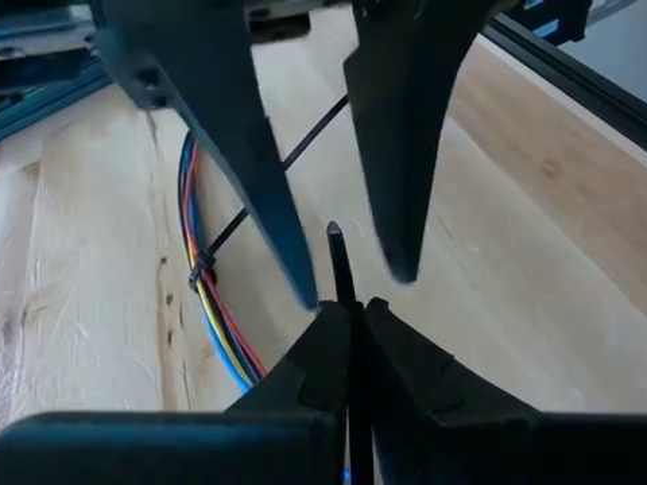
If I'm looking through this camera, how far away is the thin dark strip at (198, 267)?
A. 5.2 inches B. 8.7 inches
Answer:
B.
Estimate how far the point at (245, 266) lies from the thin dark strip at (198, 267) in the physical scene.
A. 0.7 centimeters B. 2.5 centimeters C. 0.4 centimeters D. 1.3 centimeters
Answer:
B.
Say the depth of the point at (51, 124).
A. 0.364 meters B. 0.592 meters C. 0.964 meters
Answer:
A.
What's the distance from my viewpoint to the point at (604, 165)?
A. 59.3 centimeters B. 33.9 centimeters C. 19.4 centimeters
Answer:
C.
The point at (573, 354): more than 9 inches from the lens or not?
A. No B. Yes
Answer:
A.
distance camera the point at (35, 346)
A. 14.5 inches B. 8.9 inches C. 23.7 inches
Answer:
B.
